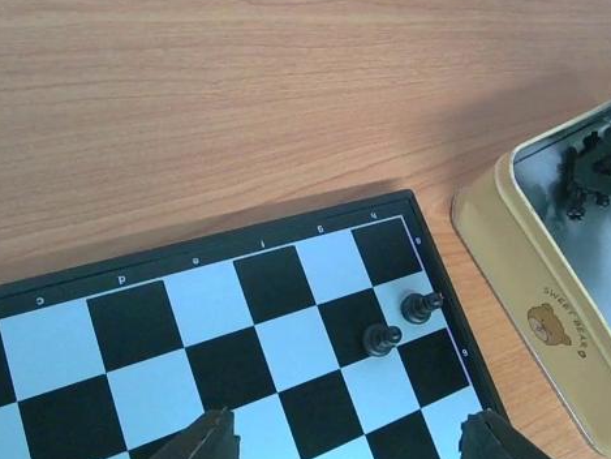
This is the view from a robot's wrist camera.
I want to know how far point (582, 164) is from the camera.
316 mm
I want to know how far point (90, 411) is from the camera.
200 mm
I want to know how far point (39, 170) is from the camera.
247 mm
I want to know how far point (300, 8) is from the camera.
331 mm
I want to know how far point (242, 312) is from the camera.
231 mm
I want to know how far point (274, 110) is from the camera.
297 mm
